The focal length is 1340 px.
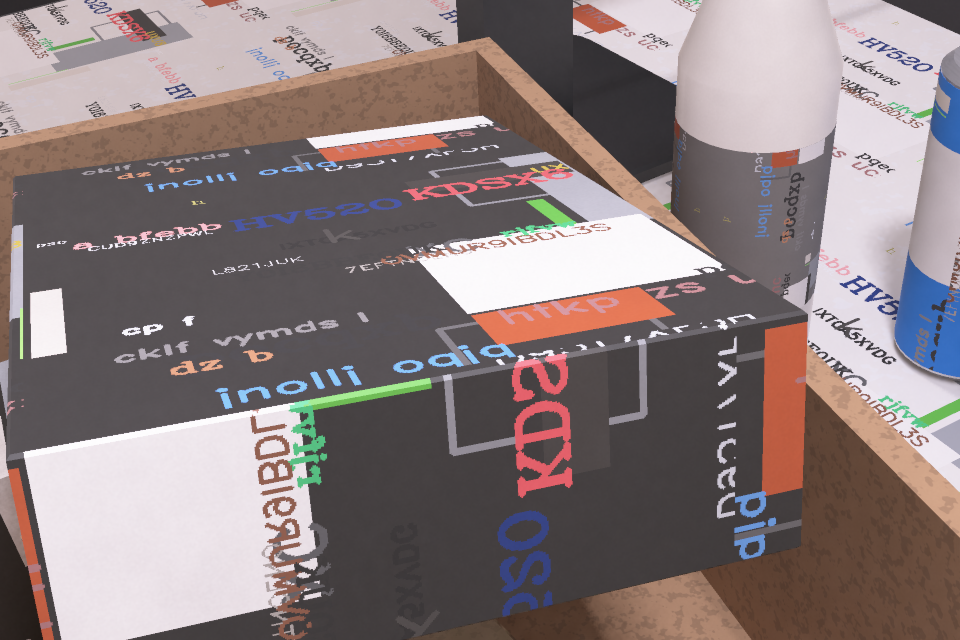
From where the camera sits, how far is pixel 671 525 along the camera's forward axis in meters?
0.28

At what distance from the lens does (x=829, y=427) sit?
362 millimetres

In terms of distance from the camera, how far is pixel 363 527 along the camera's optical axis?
0.860 feet

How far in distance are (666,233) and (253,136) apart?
0.821 ft

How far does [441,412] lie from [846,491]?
151 mm

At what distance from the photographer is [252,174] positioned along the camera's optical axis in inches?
16.14

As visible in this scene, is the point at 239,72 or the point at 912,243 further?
the point at 239,72

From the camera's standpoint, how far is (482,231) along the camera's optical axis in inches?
13.46

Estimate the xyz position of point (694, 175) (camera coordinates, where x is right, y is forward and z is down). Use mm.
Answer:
(81, 502, -54)

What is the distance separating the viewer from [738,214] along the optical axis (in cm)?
49.9

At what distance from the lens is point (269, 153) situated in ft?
1.42

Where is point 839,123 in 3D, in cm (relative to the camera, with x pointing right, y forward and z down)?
(20.0, 74.4, -10.9)

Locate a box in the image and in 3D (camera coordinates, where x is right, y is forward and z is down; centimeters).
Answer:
[379, 391], at (-1.9, 25.4, 1.4)

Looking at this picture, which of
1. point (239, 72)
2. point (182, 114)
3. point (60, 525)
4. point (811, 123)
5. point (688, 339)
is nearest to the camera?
point (60, 525)

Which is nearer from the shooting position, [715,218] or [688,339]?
[688,339]

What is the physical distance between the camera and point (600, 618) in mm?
454

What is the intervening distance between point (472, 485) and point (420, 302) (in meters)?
0.05

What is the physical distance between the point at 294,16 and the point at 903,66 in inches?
15.49
